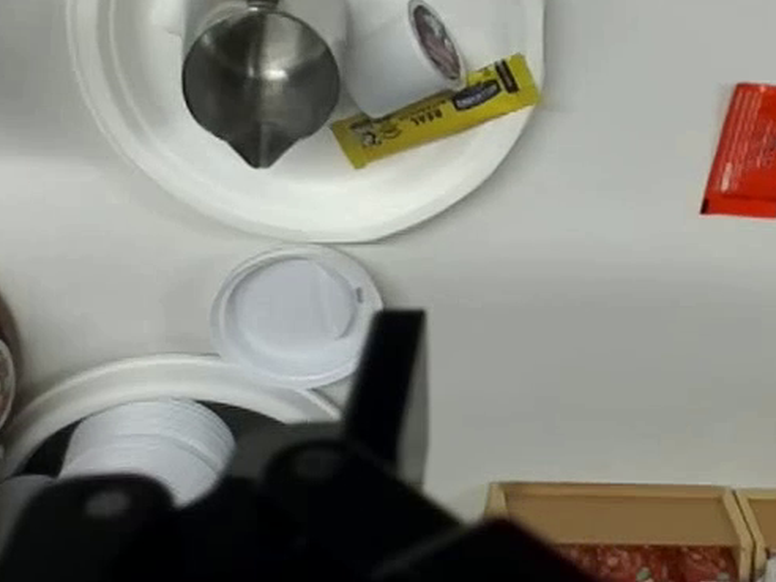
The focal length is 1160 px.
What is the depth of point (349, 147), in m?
0.598
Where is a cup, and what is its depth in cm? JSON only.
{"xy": [407, 63], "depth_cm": 53.7}
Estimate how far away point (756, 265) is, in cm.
68.5
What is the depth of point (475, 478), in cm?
73.9
